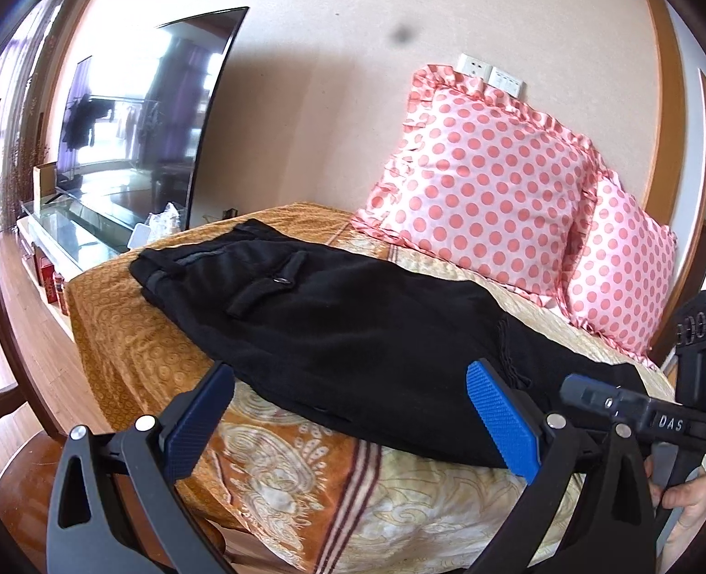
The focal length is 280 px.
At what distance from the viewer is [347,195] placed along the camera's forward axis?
2.497 feet

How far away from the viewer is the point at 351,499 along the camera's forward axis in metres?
0.138

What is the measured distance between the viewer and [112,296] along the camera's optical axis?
0.184 m

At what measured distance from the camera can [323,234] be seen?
1.682 feet

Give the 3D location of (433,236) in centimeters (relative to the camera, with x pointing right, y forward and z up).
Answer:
(17.4, 58.6, 10.9)

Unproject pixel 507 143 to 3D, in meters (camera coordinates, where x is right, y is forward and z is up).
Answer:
(0.364, 0.525, 0.337)

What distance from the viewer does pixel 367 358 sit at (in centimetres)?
20.5

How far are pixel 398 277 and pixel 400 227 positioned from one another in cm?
30.2

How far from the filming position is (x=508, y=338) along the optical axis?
1.000 ft

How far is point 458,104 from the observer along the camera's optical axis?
547mm

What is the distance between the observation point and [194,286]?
190 millimetres

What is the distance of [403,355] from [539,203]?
55.9cm

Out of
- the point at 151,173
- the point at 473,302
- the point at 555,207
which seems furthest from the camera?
the point at 151,173

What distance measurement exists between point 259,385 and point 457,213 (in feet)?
1.768

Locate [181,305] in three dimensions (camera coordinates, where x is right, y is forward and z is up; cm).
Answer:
(-11.9, 17.0, -1.3)

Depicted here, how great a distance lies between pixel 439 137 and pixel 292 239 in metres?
0.444

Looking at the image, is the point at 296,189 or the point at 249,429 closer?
the point at 249,429

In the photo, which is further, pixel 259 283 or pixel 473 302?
pixel 473 302

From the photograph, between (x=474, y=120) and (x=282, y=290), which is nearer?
(x=282, y=290)

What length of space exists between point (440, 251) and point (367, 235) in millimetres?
164

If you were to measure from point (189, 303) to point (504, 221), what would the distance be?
60.7 cm

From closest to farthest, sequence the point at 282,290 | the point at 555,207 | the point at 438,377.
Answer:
the point at 438,377, the point at 282,290, the point at 555,207

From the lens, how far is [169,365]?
15.8cm
